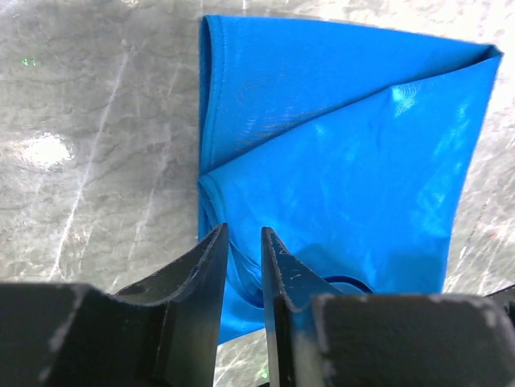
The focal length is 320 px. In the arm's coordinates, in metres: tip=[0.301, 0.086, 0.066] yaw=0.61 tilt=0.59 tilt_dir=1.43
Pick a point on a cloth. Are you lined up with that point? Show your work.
Cloth: pixel (340, 128)
Spot straight below the gripper: (212, 190)
Gap right in the image ≈ 0.092 m
Gap up in the image ≈ 0.028 m
Image right, in the arm's axes = (cos(yaw), sin(yaw)) = (cos(0.61), sin(0.61)) = (0.820, 0.573)
Image up, in the arm's axes = (-sin(yaw), cos(yaw)) = (-0.573, 0.820)
Move = gap right · image right + gap up · image up = 0.092 · (0.820, 0.573) + 0.028 · (-0.573, 0.820) = (0.059, 0.076) m
New position = tip + move = (0.301, 0.086) + (0.059, 0.076) = (0.360, 0.162) m
Length of the move = √(0.059² + 0.076²) = 0.096 m
Lined up (within 0.02 m)? 0.096 ≥ 0.02, so no
